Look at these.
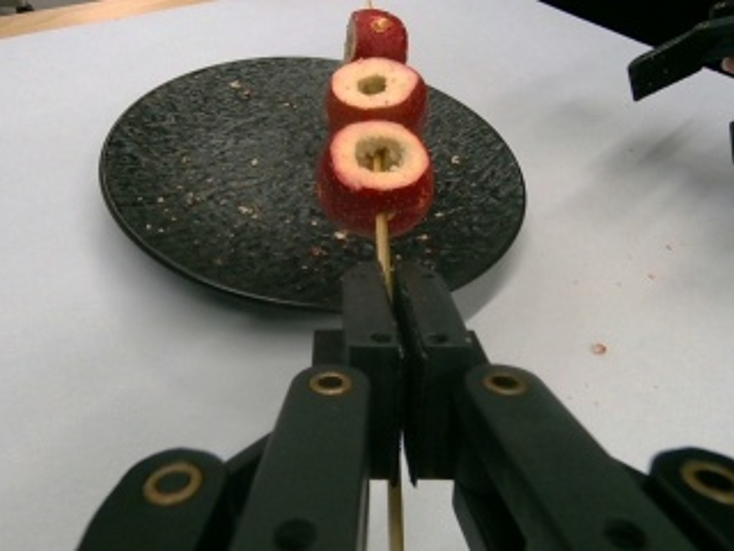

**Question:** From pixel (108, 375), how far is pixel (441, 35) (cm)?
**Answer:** 40

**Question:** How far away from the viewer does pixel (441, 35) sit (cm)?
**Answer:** 44

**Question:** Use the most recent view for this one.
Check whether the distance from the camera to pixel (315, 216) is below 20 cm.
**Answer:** nope

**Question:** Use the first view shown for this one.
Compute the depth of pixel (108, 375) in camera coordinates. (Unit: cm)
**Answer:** 17

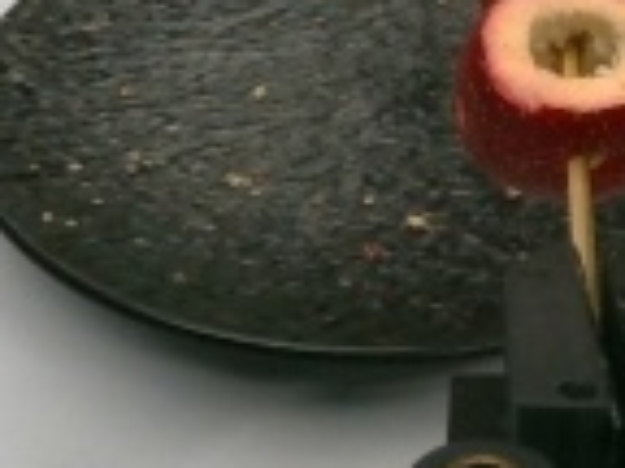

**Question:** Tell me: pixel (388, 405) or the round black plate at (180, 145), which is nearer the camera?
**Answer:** pixel (388, 405)

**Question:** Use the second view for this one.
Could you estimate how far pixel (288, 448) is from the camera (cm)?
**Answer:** 20

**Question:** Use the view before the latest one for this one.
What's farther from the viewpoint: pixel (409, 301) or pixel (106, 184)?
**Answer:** pixel (106, 184)

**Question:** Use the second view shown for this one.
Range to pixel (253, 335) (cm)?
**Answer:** 19

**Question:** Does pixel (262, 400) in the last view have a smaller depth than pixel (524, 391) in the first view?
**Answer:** nope

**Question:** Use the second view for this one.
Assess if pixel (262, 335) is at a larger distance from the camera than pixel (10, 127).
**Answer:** nope

